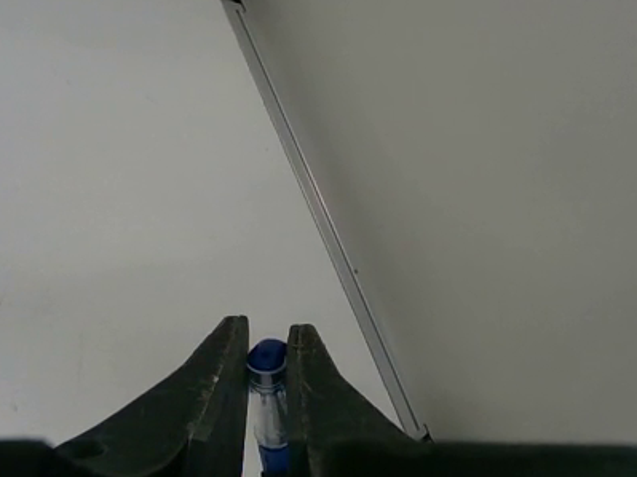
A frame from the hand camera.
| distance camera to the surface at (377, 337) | 74.7 centimeters. |
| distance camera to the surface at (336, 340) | 65.4 centimeters. |
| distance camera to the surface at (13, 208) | 42.9 centimeters. |
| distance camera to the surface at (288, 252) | 65.1 centimeters. |
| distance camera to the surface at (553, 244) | 69.2 centimeters. |
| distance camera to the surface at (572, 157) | 67.1 centimeters. |
